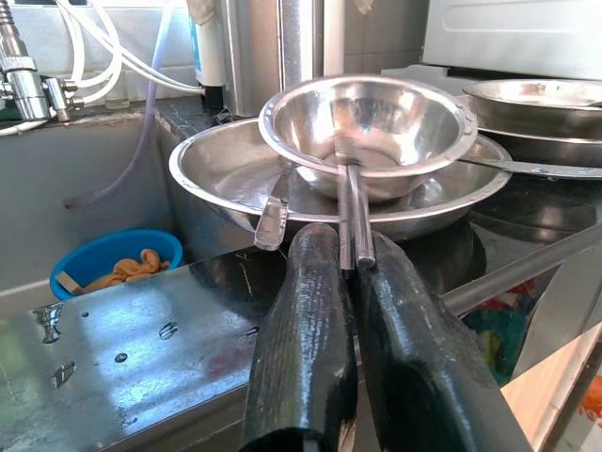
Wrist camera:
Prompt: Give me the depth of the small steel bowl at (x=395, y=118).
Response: 22.4 centimetres.

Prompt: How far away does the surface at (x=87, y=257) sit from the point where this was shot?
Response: 52.5 centimetres.

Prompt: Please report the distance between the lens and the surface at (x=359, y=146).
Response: 23.1 centimetres.

